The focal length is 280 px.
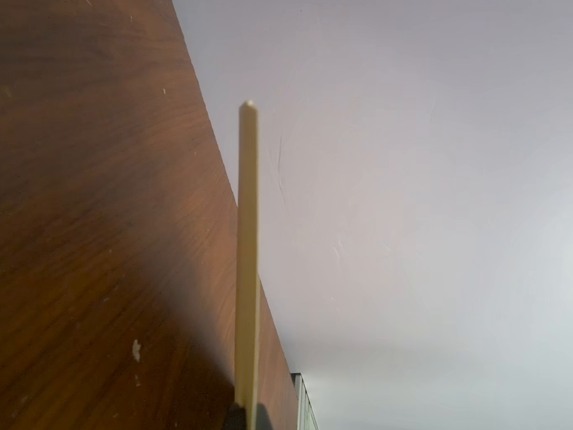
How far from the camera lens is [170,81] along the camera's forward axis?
0.24 m

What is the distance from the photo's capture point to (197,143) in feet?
0.87

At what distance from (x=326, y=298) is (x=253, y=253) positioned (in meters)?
0.38

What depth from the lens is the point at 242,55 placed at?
29.8 cm

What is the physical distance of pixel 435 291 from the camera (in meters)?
0.41

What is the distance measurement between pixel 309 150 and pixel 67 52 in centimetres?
24.2

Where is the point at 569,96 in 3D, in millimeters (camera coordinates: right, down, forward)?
(255, -99, 317)

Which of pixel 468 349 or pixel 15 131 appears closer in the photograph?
pixel 15 131

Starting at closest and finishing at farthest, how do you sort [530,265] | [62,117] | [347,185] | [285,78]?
[62,117] < [285,78] < [347,185] < [530,265]

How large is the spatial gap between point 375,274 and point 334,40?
265 mm

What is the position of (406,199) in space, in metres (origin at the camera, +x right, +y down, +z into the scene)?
(0.136, -0.014, 0.358)

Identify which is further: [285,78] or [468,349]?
[468,349]

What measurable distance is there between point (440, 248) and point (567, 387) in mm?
327

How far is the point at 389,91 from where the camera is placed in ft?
1.03

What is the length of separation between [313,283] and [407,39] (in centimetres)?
27.5

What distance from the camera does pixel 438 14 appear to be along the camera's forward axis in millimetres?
292

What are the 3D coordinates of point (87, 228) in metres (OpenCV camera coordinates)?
(-0.090, 0.005, 0.116)

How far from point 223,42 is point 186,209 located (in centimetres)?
17.3

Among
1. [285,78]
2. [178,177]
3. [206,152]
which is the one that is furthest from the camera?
[285,78]

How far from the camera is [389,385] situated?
491mm

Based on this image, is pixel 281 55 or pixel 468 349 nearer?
pixel 281 55

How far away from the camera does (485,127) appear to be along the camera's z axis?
0.33 metres

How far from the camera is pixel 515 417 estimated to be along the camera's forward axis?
514 millimetres
